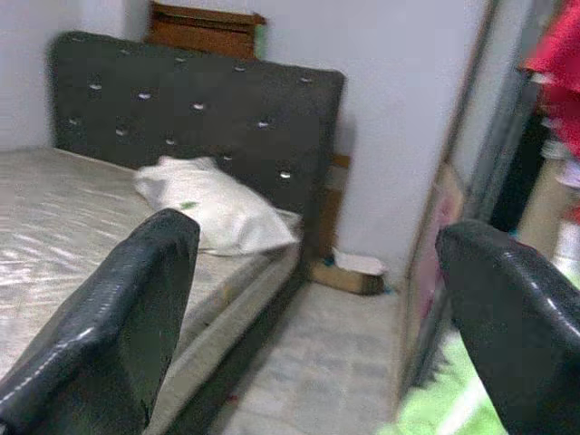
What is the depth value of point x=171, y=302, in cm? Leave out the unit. 8
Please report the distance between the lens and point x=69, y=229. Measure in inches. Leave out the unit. 33
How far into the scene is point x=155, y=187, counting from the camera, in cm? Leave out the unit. 106
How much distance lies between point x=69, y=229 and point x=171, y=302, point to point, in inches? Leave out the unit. 35
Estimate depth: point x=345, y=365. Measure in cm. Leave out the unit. 110
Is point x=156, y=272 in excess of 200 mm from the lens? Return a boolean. false
